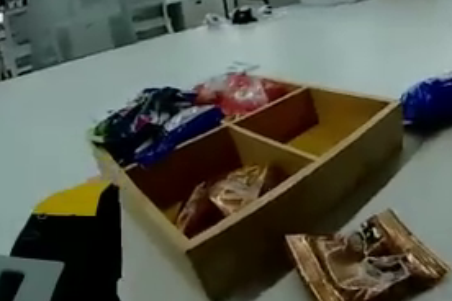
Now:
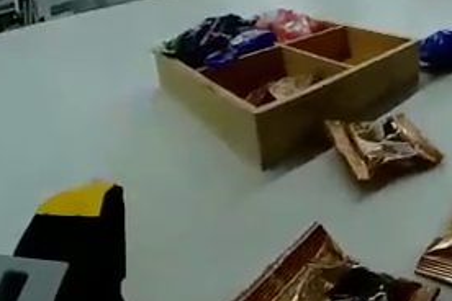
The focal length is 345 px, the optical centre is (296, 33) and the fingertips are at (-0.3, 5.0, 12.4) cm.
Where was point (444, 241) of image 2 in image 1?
out of view
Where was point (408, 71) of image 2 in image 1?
[389, 141]
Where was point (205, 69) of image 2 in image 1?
[134, 167]
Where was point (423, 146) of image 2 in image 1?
[418, 255]
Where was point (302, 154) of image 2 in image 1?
[261, 278]
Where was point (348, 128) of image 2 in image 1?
[316, 245]
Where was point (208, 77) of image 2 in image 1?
[136, 182]
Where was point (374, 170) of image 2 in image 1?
out of view
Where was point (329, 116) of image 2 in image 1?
[291, 230]
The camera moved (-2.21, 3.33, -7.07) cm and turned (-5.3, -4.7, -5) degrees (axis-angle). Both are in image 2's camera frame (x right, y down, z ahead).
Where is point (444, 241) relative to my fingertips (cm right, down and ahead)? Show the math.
Match in image 1: out of view, so can't triangulate
Estimated depth ≈ 14.0 cm
Right of the camera ≈ 7.5 cm
Down from the camera ≈ 10.6 cm
Offset = (right, down, depth) - fingertips = (7.5, 10.6, 14.0) - (-0.3, 5.0, 12.4) = (7.8, 5.6, 1.6) cm
Would closing now pinch that exact spot? no
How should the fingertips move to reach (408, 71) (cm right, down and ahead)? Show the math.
Match in image 1: (389, 141)
Lens distortion: too large to triangulate
Estimated depth ≈ 33.7 cm
Right of the camera ≈ 11.4 cm
Down from the camera ≈ 3.9 cm
Offset = (right, down, depth) - fingertips = (11.4, 3.9, 33.7) - (-0.3, 5.0, 12.4) = (11.7, -1.1, 21.3) cm
Would closing now pinch that exact spot? no
